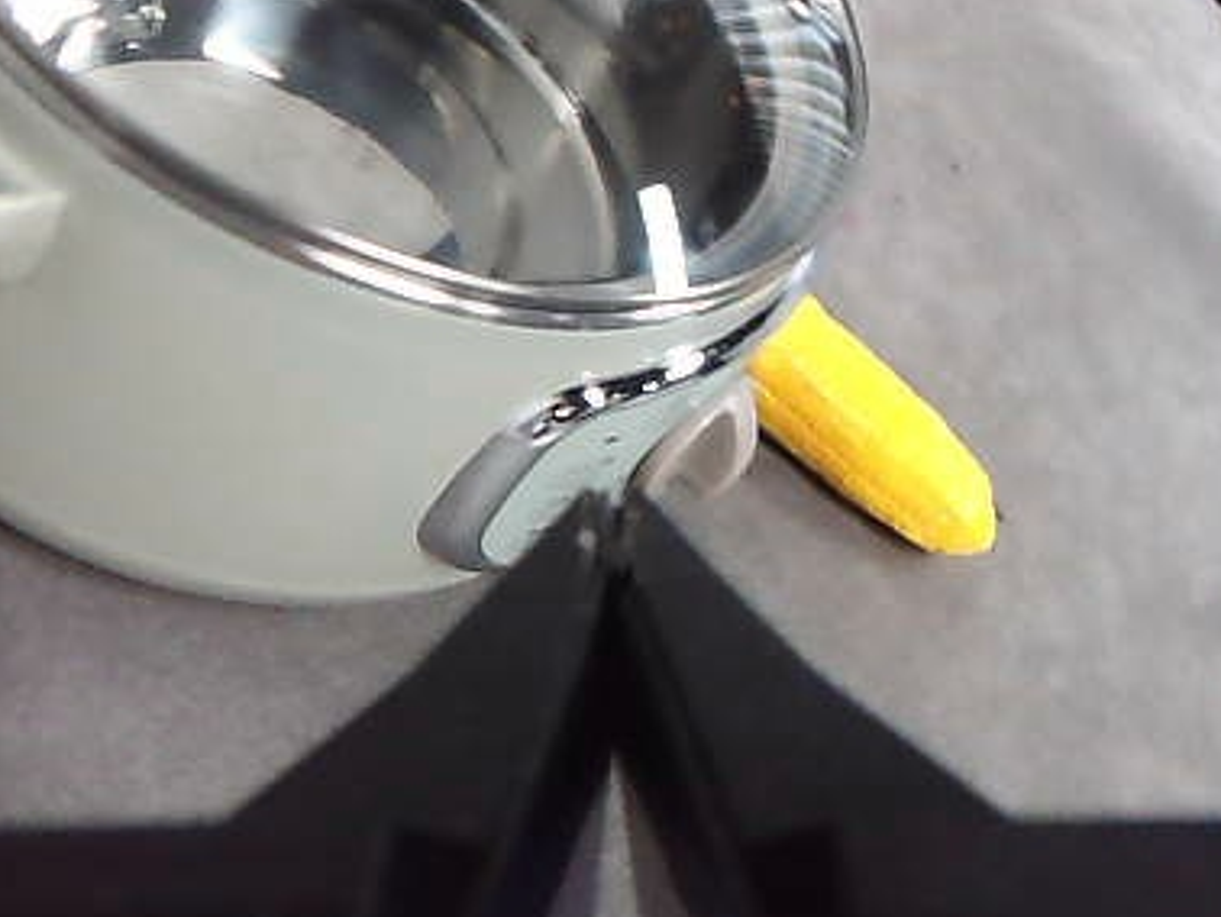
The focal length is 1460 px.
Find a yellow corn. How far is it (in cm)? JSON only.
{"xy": [838, 405], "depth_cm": 46.3}
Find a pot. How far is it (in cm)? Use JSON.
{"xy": [295, 114], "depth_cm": 45.8}
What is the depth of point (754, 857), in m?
0.07
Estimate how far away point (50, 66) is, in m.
0.25
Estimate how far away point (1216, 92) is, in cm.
83.9
